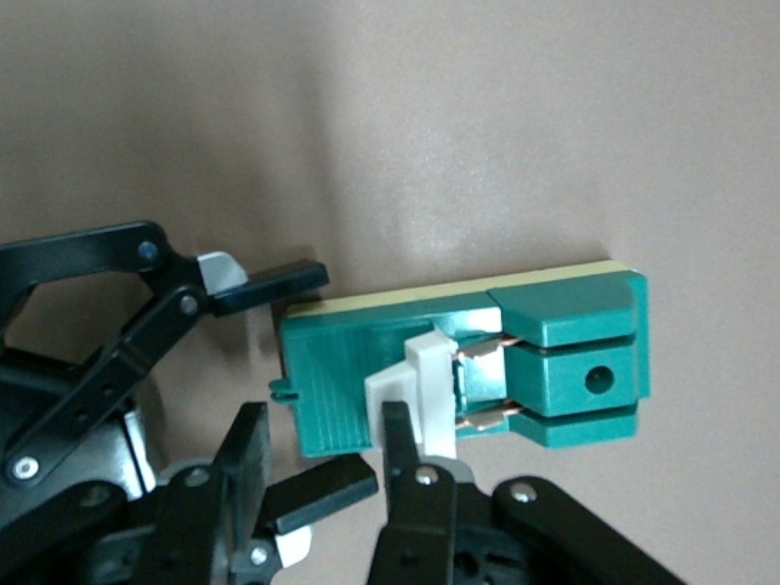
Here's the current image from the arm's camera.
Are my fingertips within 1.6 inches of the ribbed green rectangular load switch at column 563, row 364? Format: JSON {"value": false}
